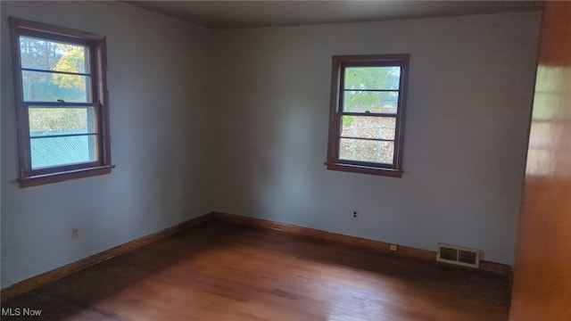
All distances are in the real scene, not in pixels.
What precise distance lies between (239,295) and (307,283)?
61 cm

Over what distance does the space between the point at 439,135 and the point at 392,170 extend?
0.58m

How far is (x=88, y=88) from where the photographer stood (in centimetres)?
347

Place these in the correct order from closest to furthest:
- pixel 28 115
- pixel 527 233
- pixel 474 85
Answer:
1. pixel 527 233
2. pixel 28 115
3. pixel 474 85

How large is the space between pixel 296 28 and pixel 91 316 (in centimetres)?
340

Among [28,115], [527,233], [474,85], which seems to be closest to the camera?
[527,233]

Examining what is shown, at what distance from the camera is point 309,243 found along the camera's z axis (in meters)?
4.33

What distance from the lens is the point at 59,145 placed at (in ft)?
10.6

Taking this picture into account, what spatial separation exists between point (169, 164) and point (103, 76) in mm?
1272

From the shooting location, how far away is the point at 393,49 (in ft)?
12.8

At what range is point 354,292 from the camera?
10.6 ft

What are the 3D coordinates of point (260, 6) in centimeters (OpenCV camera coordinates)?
(-22, -138, 350)

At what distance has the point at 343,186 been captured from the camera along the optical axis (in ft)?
14.3

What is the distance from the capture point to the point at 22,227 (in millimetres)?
2975

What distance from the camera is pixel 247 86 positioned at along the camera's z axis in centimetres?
474

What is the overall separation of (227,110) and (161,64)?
1.05 metres

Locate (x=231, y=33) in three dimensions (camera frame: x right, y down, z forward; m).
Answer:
(-0.66, -1.55, 4.74)

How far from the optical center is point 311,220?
4.57m

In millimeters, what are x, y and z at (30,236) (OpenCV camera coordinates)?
(-1990, 596, 3039)

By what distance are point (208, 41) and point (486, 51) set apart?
3087mm

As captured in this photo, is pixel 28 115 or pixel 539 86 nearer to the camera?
pixel 539 86

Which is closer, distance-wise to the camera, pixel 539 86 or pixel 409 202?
pixel 539 86

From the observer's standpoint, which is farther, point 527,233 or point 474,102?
point 474,102
